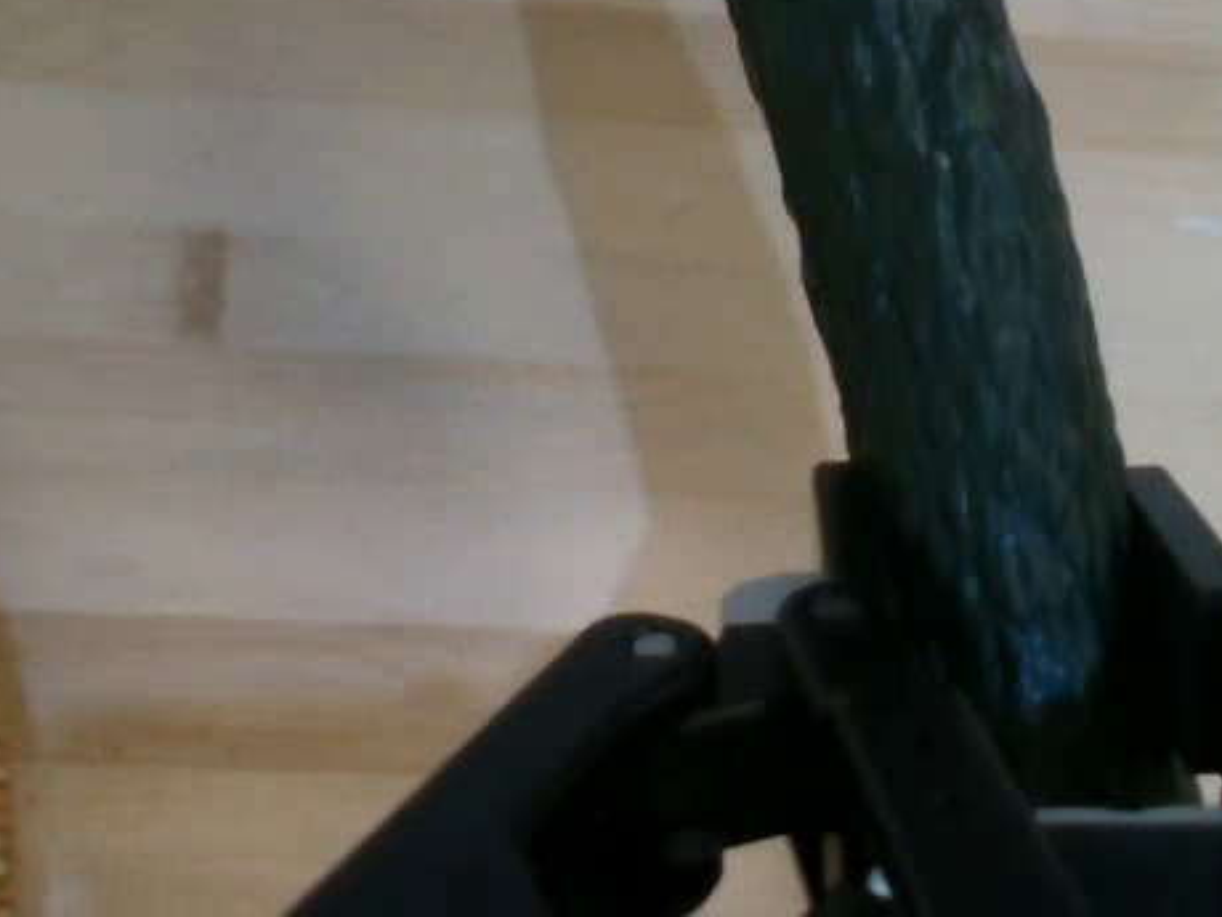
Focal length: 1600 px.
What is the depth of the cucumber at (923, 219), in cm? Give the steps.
Real span ≈ 2.8 cm
Edges: (800, 252), (1060, 183)
Span in the image = √((1060 − 800)² + (252 − 183)²) = 269 px
Depth = focal length × real span ÷ span in the image = 1600 × 2.8 ÷ 269 = 16.7 cm
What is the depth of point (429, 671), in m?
0.28
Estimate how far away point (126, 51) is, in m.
0.31
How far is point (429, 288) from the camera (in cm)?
29.8
